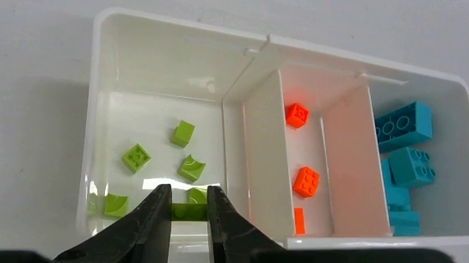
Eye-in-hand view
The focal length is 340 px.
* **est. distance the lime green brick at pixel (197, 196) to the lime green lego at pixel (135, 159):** 5.8 cm.
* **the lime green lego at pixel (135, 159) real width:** 1.9 cm.
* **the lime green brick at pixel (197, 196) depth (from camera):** 27.3 cm.
